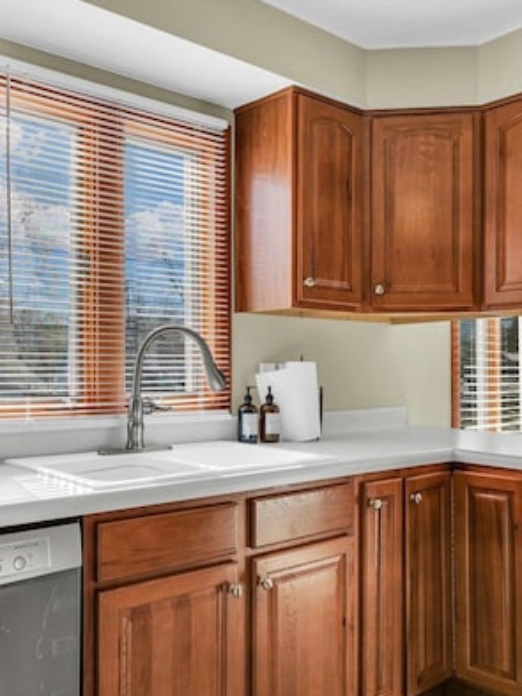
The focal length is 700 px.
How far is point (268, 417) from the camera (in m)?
2.553
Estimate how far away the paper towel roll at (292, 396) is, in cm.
260.4
